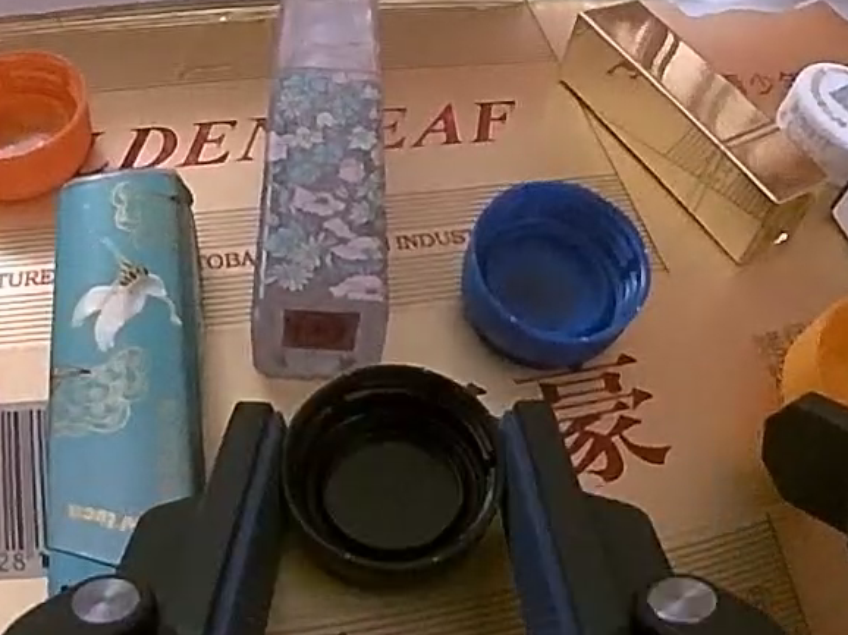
How much is the width of the blue cap seen at (556, 267) in millimetres? Return JSON.
Answer:
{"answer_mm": 30}
Please determine how far apart the teal tin seen at (125, 346) and the orange cap seen at (11, 120) are. I need it in millimetres. Return JSON.
Answer:
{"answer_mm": 64}
Work out whether the orange cap seen at (11, 120) or the teal tin is the more distant one. Return JSON.
Answer:
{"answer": "orange cap"}
